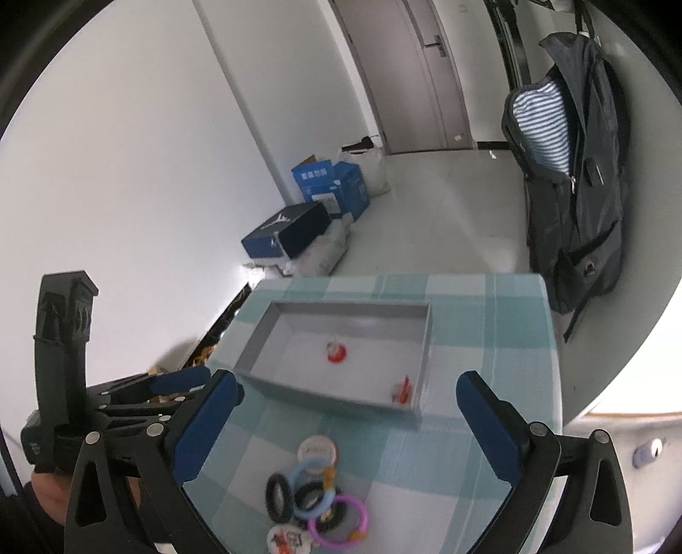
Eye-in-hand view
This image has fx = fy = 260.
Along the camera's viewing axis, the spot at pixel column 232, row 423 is 26.5 centimeters out.
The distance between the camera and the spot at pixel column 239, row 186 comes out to 107.7 centimeters.
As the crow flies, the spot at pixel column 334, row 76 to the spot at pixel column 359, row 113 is 45.5 centimeters.
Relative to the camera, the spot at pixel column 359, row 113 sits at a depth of 193.2 centimeters.
